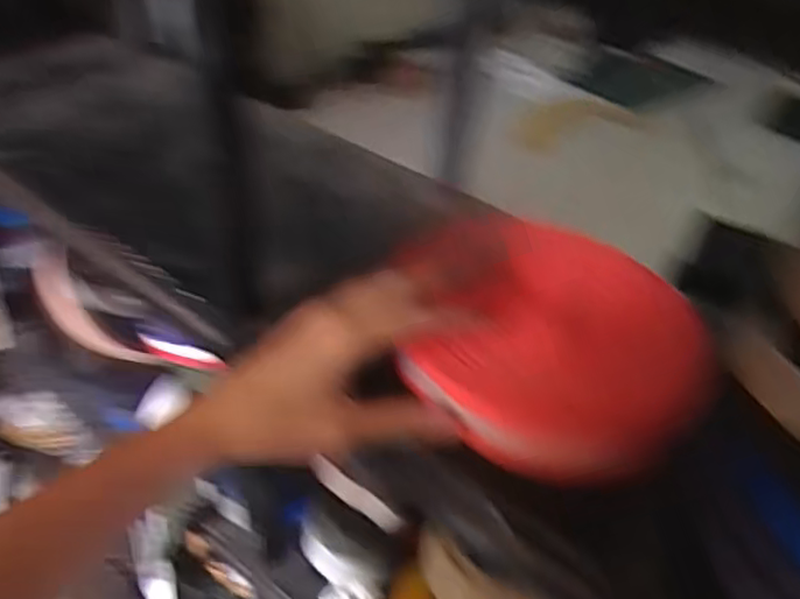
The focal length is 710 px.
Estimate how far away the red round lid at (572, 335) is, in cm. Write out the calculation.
Edges: (396, 358), (714, 358)
Actual size ≈ 17.6 cm
Size in the image = 714 − 396 = 318 px
Distance = focal length × actual size ÷ size in the image = 710 × 17.6 ÷ 318 = 39.3 cm
